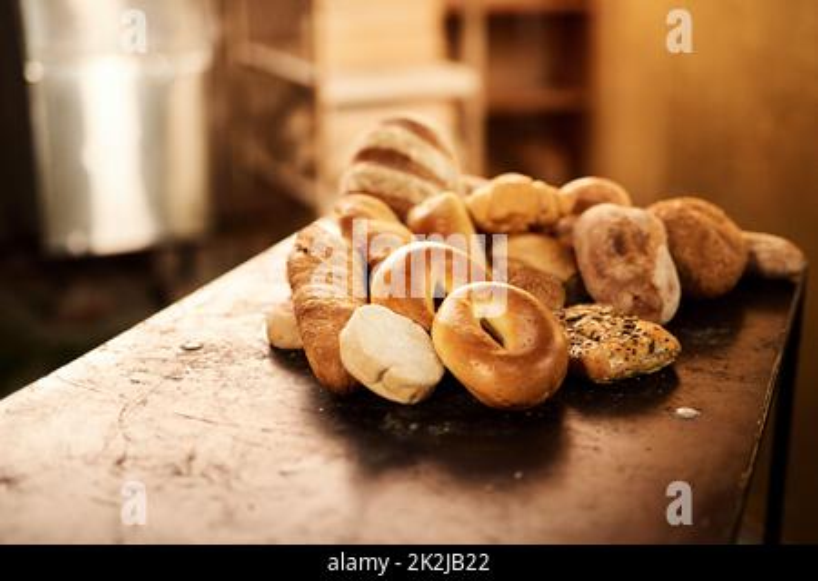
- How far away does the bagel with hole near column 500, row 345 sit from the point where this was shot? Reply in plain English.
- Depth: 1.25 m.
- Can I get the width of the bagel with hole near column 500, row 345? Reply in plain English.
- Approximately 0.11 m.
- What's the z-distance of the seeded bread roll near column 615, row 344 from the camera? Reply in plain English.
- 1.28 m.
